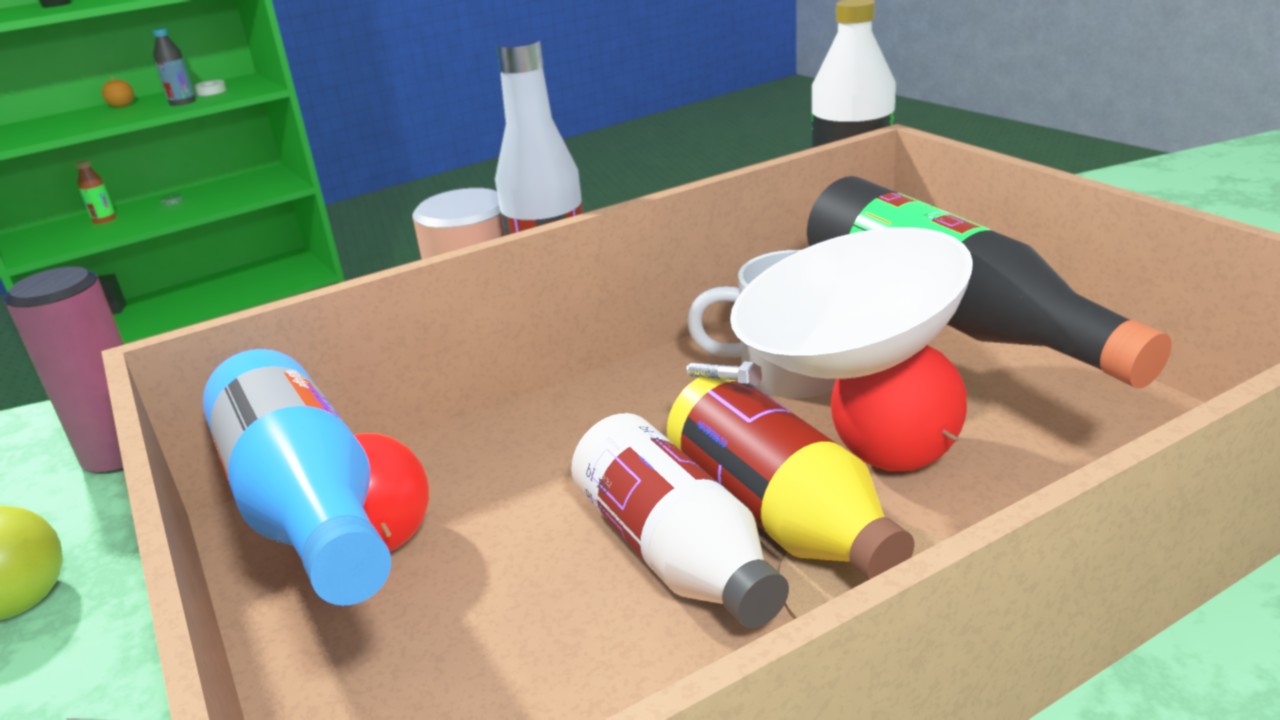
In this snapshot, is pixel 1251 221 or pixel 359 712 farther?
pixel 1251 221

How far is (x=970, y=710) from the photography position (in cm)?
39.4

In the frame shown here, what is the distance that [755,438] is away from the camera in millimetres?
518

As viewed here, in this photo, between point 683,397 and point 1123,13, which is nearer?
point 683,397

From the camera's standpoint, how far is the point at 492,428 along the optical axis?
26.07 inches

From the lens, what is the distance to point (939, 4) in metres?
4.13

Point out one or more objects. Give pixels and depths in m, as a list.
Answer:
- bolt (729, 373): 0.547 m

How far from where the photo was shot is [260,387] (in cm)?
48.8

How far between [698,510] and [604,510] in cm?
7.2

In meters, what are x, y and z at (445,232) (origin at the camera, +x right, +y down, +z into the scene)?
(-0.144, -0.095, 0.719)

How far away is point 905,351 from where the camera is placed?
1.601ft

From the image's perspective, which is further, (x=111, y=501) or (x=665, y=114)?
(x=665, y=114)

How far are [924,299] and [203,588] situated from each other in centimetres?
42.0

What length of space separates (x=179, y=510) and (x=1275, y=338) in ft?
2.08

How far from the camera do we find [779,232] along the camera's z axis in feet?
2.49

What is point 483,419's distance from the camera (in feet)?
2.21

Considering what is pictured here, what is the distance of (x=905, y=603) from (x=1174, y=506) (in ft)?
0.52

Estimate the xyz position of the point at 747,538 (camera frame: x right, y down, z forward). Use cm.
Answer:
(5.3, 8.7, 47.5)
